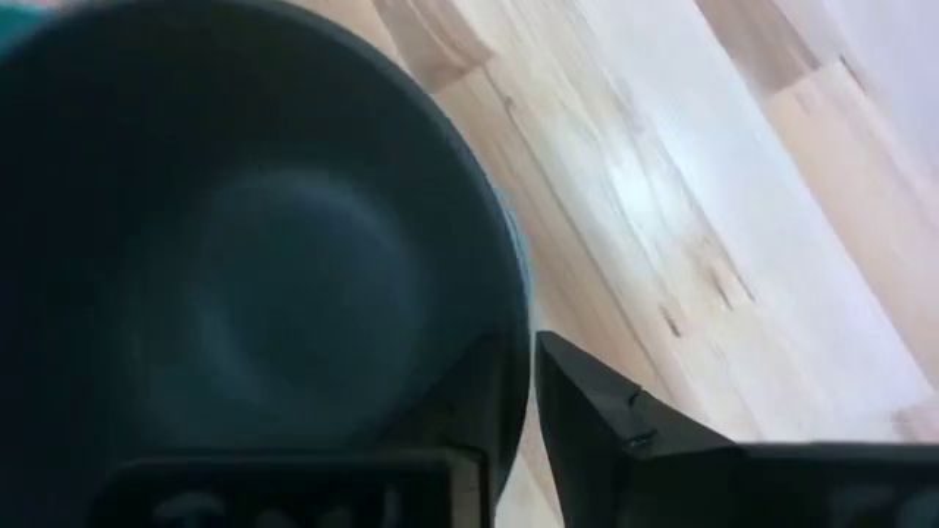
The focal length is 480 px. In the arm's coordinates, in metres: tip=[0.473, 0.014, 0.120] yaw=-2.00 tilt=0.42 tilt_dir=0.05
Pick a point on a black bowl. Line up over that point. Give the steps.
Black bowl: pixel (261, 270)
Going straight down, the gripper lands at: (545, 307)
Error right in the picture ~ -0.082 m
Error up in the picture ~ 0.018 m
Picture right, in the arm's axes = (cos(yaw), sin(yaw)) = (cos(-2.00), sin(-2.00)) = (-0.416, -0.909)
Picture up, in the arm's axes = (-sin(yaw), cos(yaw)) = (0.909, -0.416)
Move = error right * picture right + error up * picture up = -0.082 * (-0.416, -0.909) + 0.018 * (0.909, -0.416) = (0.050, 0.067) m
Target = tip + move = (0.473, 0.014) + (0.050, 0.067) = (0.523, 0.081) m
Distance to move = sqrt(0.050**2 + 0.067**2) = 0.084 m
Lined up before moving (within 0.02 m)? 0.084 >= 0.02, so no
